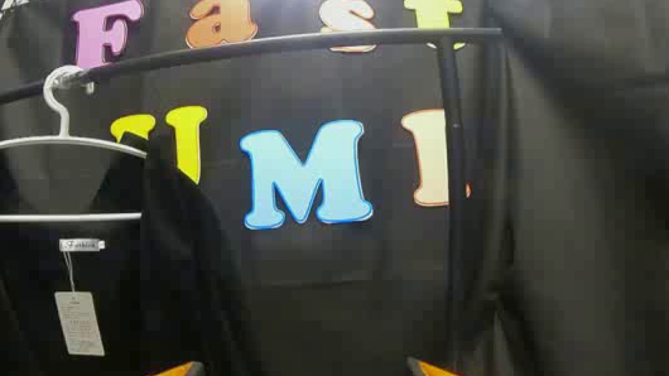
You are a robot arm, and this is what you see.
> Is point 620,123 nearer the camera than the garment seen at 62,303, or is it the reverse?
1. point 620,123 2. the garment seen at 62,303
2
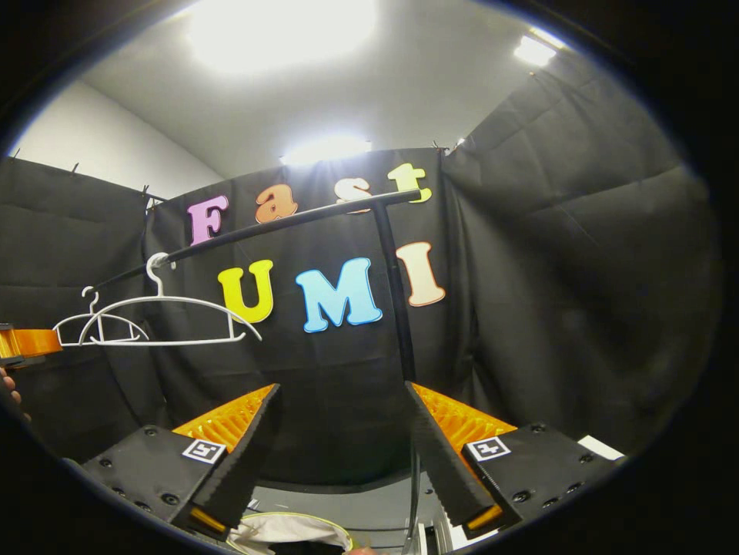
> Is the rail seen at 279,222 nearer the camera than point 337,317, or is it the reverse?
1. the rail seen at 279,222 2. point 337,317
1
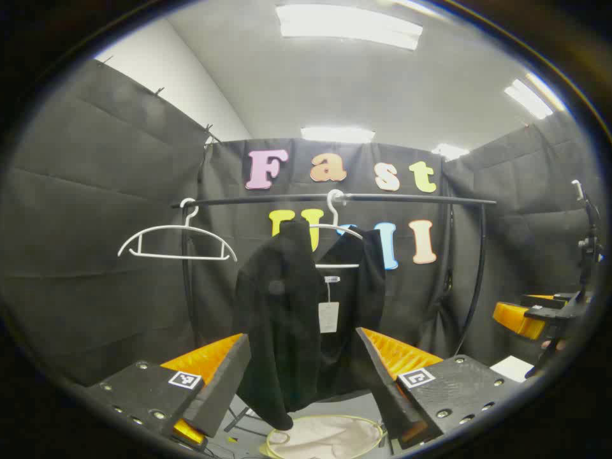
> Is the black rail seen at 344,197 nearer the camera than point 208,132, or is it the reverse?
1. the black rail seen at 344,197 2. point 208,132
1
